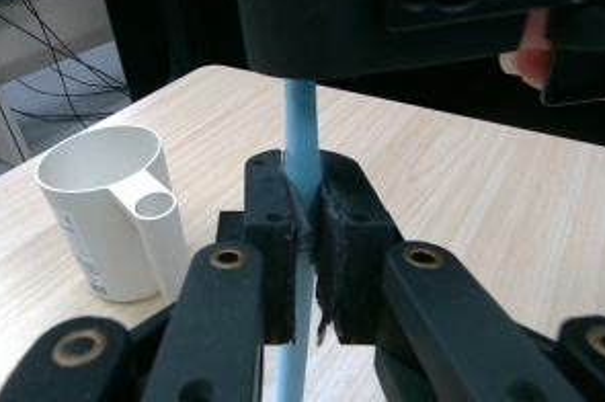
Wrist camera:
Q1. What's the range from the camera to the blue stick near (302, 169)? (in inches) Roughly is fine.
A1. It's roughly 3 inches from the lens.

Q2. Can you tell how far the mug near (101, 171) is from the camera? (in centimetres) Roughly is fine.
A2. Roughly 31 centimetres.

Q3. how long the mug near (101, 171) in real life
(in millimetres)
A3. It's about 114 millimetres long.

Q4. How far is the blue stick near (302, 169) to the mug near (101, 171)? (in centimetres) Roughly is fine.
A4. About 25 centimetres.

